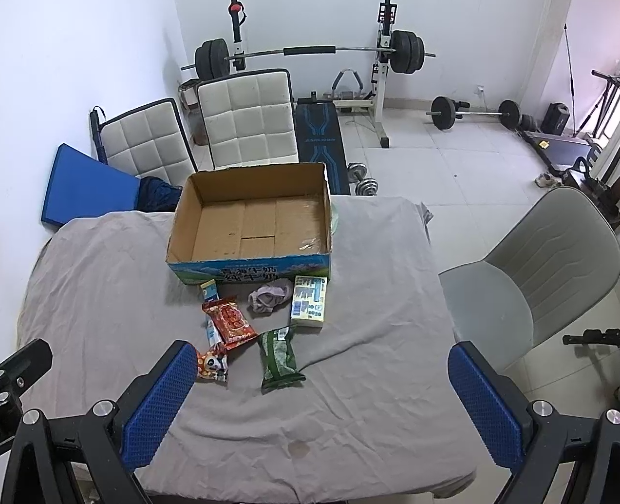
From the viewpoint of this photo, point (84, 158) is 0.86m away.
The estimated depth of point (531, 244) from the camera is 0.80m.
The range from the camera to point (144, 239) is 0.76m.
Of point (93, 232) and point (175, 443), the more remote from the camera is point (93, 232).
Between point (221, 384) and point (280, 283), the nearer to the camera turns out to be point (221, 384).
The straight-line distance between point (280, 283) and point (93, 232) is 0.65m.
